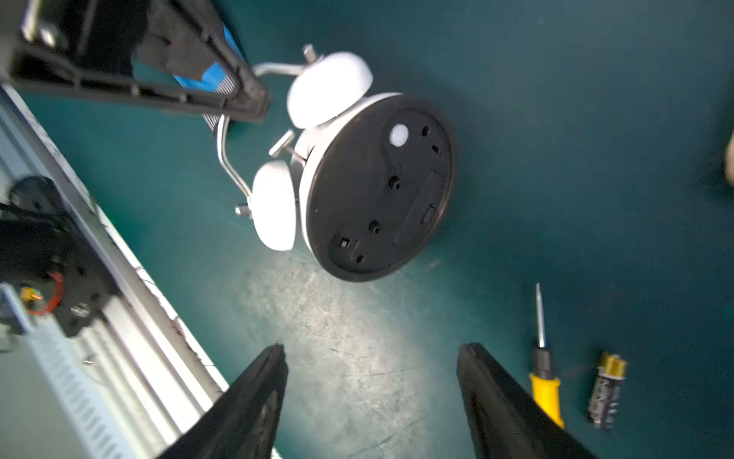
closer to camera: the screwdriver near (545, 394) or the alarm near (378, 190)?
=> The alarm.
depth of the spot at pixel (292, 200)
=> 15.1cm.
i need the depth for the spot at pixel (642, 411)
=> 19.3cm.
